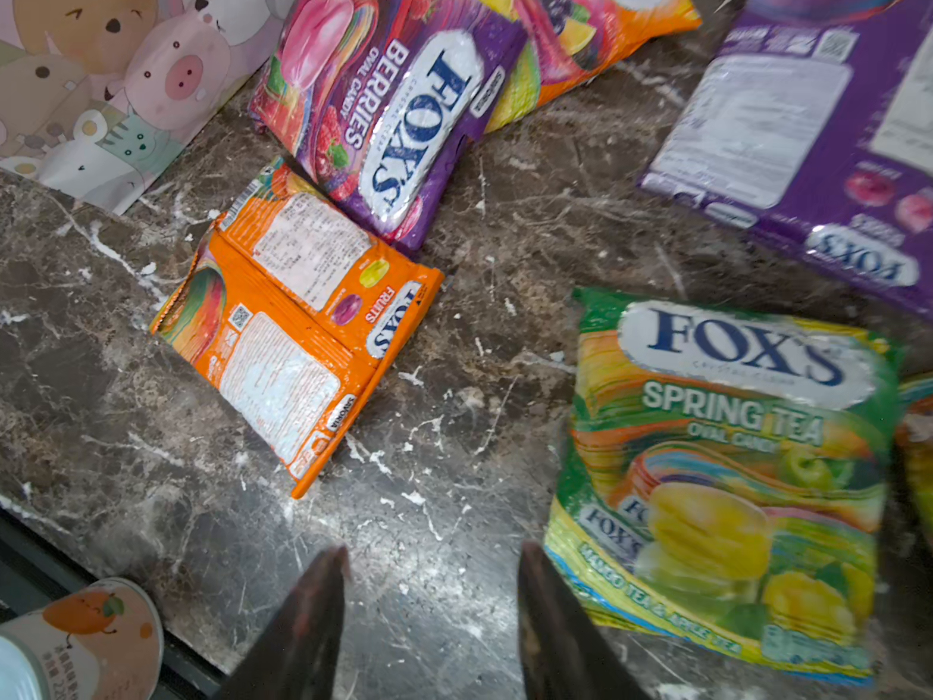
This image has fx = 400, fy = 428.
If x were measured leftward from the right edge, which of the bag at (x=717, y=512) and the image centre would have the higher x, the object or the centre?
the centre
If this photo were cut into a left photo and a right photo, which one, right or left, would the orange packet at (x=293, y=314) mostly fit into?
left
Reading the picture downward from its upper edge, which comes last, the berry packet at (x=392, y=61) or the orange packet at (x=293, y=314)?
the orange packet
